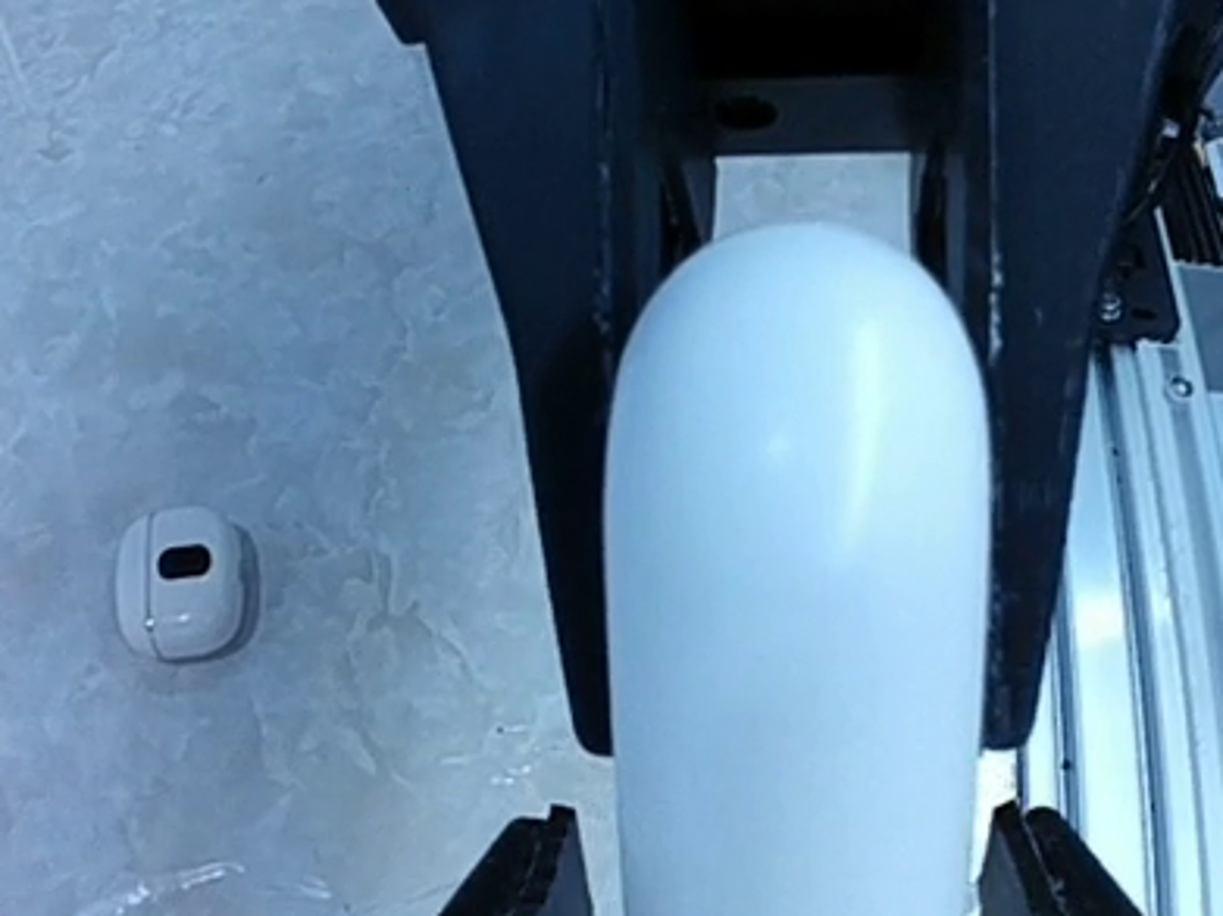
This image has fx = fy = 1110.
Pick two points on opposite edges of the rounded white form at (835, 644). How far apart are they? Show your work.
Actual size: about 2.4 cm
Endpoints: (611, 644), (983, 644)
Size in the image = 983 - 611 = 372 px
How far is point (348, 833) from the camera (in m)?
0.293
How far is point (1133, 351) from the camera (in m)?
0.445
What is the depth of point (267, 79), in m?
0.525
